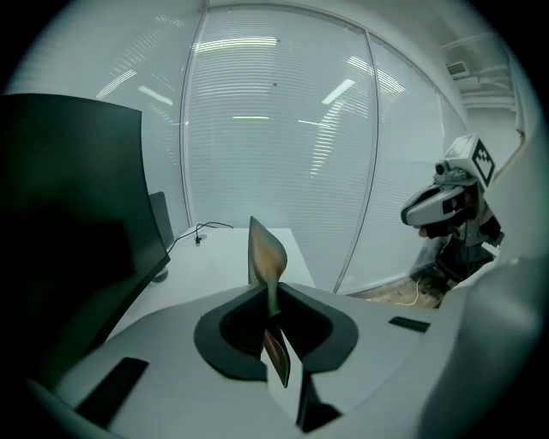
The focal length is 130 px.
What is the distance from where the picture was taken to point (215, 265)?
42.2cm

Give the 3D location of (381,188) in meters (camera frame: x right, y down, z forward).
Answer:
(0.723, -0.215, 0.722)

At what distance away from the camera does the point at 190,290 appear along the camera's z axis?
12.15 inches

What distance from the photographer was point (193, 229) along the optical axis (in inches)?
25.58

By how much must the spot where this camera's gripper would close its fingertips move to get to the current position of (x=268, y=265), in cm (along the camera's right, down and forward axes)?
(-1.4, -1.2, 0.2)

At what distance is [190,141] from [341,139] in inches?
32.61

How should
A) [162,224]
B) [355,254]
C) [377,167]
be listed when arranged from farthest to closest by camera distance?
[355,254] > [377,167] > [162,224]

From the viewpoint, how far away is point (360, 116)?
55.4cm

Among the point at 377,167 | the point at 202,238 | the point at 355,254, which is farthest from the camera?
the point at 355,254

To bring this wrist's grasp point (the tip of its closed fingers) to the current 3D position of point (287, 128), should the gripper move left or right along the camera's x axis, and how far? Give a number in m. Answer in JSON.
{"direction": "right", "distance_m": 0.057}

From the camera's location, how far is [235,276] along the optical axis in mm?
384

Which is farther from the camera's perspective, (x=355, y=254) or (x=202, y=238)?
(x=355, y=254)

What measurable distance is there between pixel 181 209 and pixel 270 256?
0.721 m

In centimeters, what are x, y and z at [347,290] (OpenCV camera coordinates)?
(70.9, 69.1, 107.2)

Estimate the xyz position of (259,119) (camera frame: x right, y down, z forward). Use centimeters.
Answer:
(-7.8, -50.5, 55.2)

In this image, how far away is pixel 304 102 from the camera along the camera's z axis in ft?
1.727

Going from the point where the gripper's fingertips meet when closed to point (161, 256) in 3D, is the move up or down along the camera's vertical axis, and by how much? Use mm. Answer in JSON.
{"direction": "down", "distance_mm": 41}

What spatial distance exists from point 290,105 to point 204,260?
817 millimetres

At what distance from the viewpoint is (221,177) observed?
65.1 cm

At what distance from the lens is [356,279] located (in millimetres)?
1022

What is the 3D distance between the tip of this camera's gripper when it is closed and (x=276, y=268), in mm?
11

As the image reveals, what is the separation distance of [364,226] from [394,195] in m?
0.335

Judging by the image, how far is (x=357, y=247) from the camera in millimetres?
882

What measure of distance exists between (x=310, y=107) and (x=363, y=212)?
720 millimetres

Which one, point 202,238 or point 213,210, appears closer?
point 202,238

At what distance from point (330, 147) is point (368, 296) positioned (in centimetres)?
137.8
